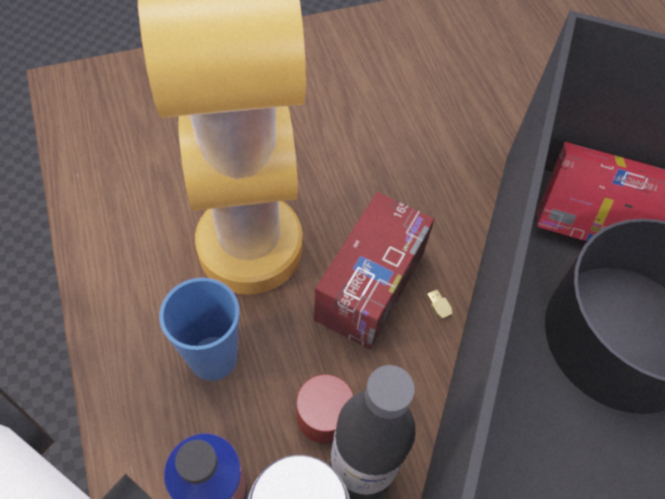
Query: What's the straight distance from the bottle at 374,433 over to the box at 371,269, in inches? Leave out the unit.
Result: 8.4
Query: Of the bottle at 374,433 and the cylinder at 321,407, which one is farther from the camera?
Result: cylinder
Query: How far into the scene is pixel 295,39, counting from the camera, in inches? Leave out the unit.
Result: 15.6
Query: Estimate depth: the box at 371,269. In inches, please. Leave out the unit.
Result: 25.4
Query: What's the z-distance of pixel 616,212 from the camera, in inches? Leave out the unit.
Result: 28.0
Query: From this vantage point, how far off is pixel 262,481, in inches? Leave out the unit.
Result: 20.3
